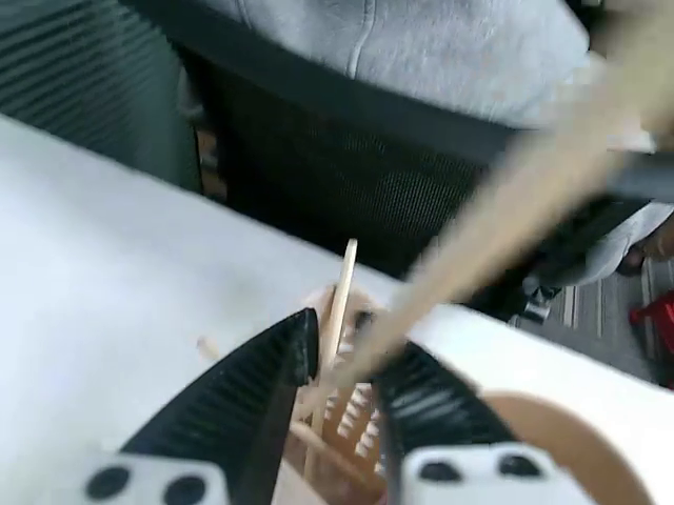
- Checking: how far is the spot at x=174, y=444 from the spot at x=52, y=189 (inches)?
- 17.1 inches.
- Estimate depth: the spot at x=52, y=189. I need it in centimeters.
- 43.5 centimeters.
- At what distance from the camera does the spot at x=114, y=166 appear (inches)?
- 18.5 inches.
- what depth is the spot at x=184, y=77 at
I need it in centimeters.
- 60.4 centimeters.
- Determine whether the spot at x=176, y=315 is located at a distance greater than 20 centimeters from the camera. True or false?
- True.
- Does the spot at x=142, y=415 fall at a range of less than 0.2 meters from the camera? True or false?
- False.
